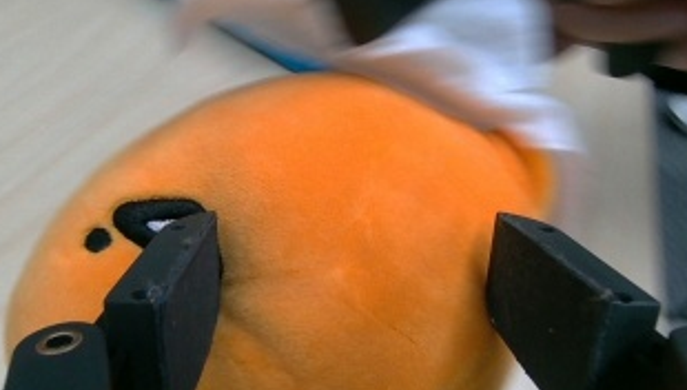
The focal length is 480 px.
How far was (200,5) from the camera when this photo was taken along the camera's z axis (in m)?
0.11

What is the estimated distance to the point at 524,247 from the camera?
0.09 meters

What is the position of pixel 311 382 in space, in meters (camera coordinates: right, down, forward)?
(-0.007, 0.041, 0.104)

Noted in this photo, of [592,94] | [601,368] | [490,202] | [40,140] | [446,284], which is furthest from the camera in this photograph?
[592,94]

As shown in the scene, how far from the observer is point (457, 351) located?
10.4 cm

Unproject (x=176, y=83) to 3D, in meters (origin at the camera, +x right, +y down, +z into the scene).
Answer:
(-0.101, -0.067, 0.284)

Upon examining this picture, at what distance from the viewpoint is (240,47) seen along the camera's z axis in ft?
1.04

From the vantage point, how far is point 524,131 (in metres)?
0.13

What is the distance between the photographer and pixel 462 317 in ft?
0.32

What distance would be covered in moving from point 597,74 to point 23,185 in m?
0.35

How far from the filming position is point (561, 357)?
0.08 meters

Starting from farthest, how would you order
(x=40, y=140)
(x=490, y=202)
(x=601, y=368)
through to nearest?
(x=40, y=140) → (x=490, y=202) → (x=601, y=368)

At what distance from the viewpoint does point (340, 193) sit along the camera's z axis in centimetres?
11.4

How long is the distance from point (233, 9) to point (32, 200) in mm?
163

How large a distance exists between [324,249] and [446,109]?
0.164 ft

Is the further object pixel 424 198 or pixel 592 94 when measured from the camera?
pixel 592 94

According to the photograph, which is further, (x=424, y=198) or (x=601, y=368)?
(x=424, y=198)

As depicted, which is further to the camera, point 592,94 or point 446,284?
point 592,94

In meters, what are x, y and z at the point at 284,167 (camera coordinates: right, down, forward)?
(-0.014, -0.007, 0.115)

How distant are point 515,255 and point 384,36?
0.06 m

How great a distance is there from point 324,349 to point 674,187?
140.6cm

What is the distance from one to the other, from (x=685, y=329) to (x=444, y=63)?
3.14 inches

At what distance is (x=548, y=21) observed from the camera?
0.579 ft
